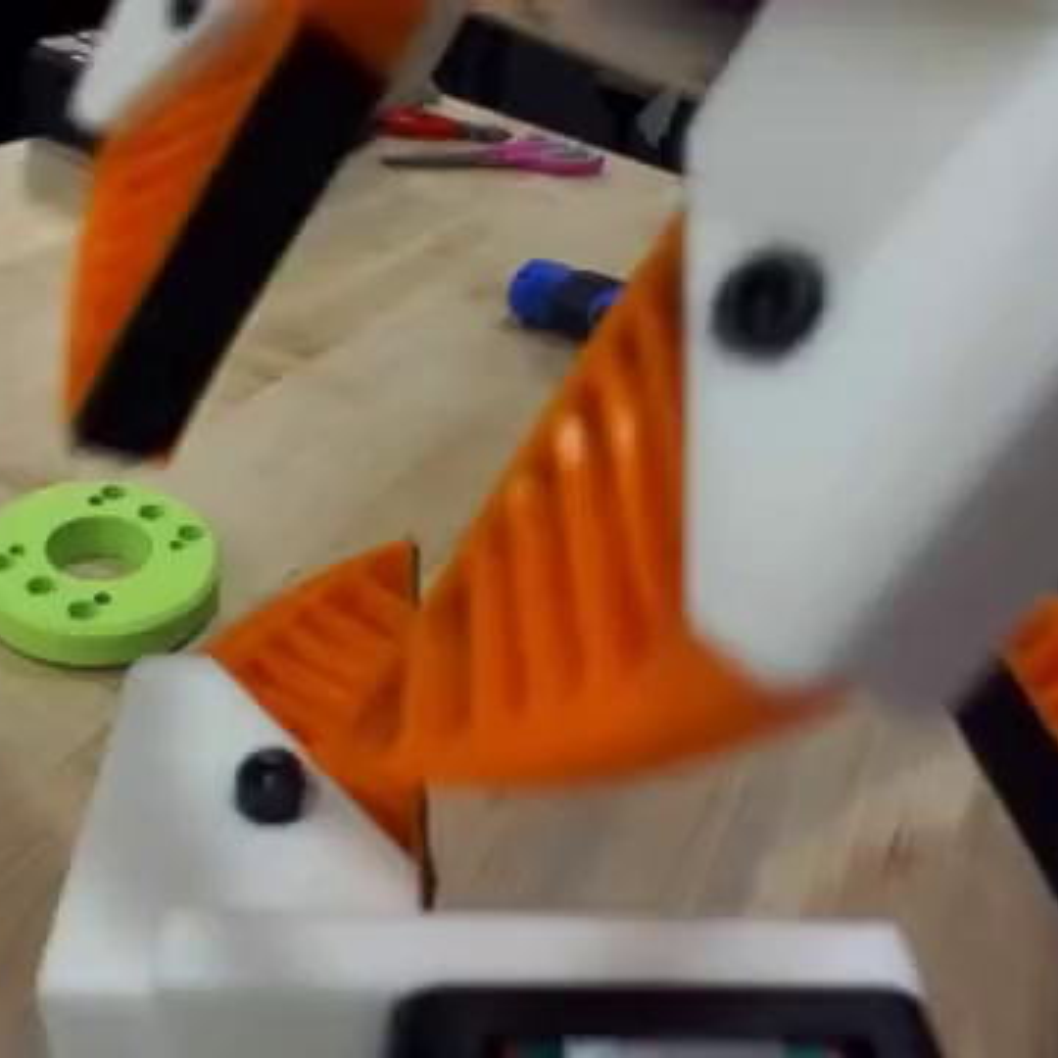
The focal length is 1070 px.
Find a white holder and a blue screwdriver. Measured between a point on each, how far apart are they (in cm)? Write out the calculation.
White holder: pixel (221, 856), depth ≈ 11.3 cm
Blue screwdriver: pixel (562, 292), depth ≈ 62.7 cm
Gap across the image ≈ 20.8 cm
Depth gap = 62.7 − 11.3 = 51.4 cm
Straight-line distance = √(gap across the image² + depth gap²) = √(20.8² + 51.4²) = 55.4 cm
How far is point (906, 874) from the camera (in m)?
0.36
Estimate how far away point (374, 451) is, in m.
0.52
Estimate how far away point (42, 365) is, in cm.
52.3
